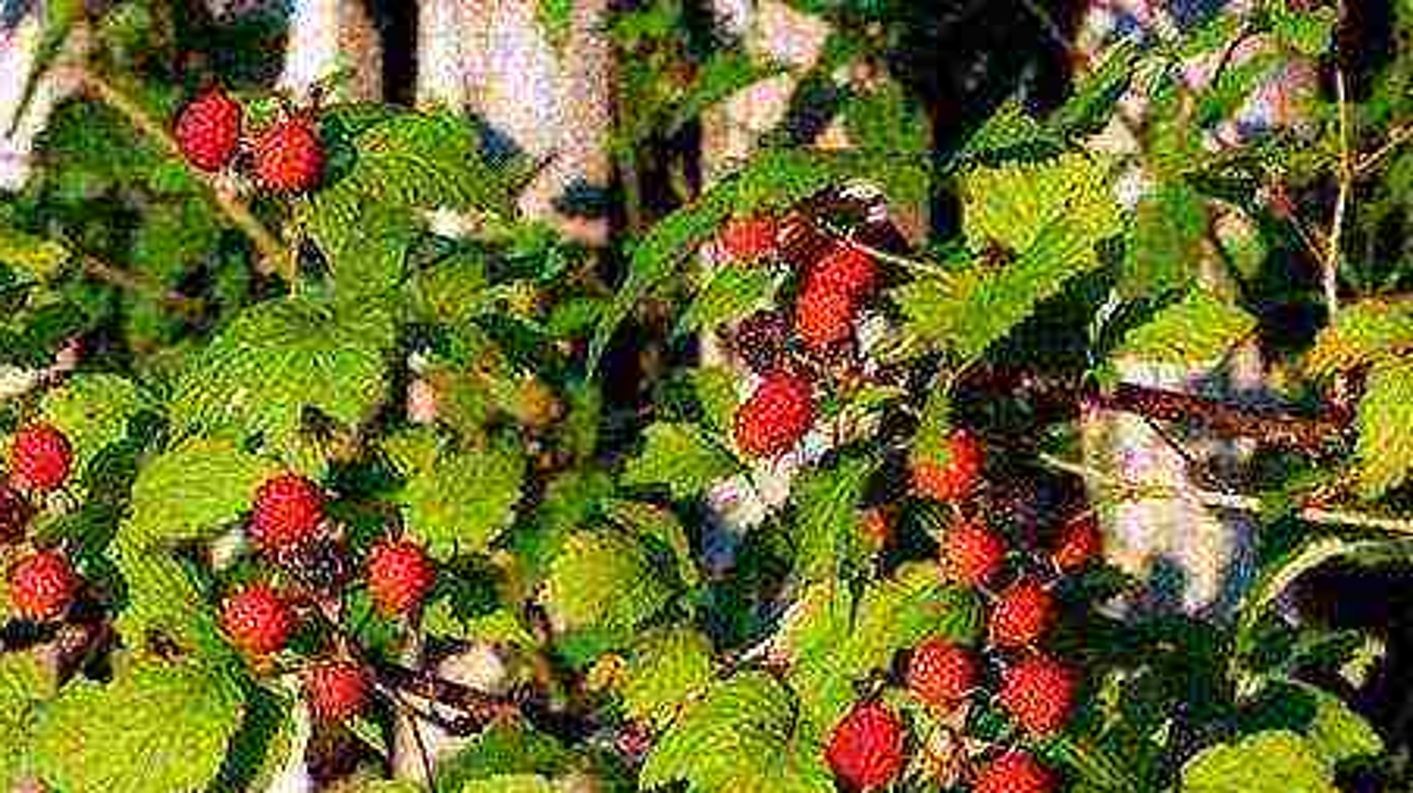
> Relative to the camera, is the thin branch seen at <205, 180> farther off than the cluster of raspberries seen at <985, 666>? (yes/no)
yes
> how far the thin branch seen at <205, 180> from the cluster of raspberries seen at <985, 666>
29.5 centimeters
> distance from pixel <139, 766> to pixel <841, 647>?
12.5 centimeters
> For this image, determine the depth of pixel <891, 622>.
69.9 centimeters
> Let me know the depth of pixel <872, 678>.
71.2 centimeters
